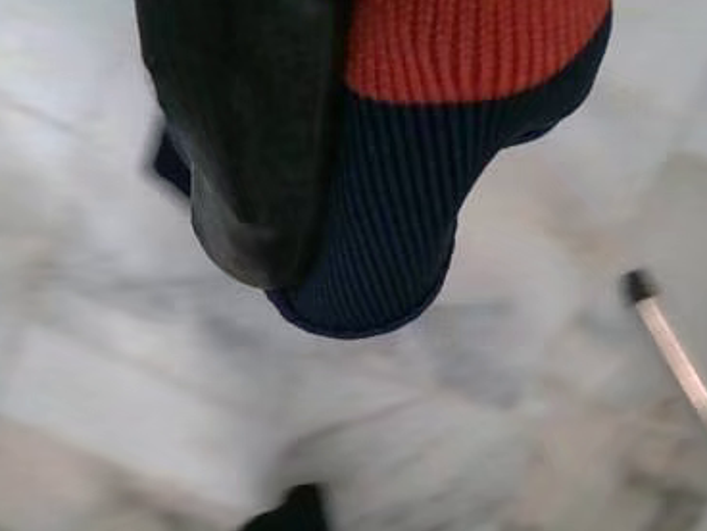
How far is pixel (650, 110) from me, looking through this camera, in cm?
78.3 centimetres.
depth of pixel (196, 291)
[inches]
28.7 inches.
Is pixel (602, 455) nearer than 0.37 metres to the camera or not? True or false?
False.
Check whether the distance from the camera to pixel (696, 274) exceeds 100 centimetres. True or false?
False.
